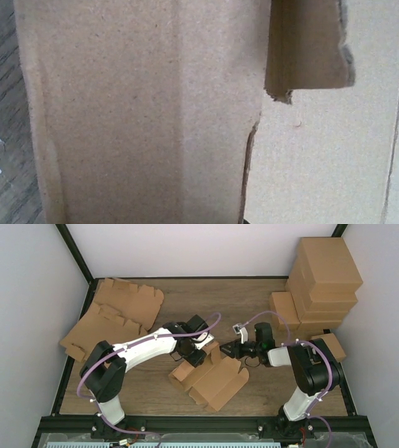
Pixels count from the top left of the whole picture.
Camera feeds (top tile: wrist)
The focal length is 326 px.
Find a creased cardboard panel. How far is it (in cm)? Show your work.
Pixel: (141, 125)
Edge pixels: (30, 117), (259, 117)
Size in pixels = 259 - 30 = 229 px
Physical size ≈ 4.8 cm
Depth = focal length · physical size / size in pixels = 326 · 4.8 / 229 = 6.8 cm
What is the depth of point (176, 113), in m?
0.07
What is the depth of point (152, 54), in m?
0.06
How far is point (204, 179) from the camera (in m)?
0.07
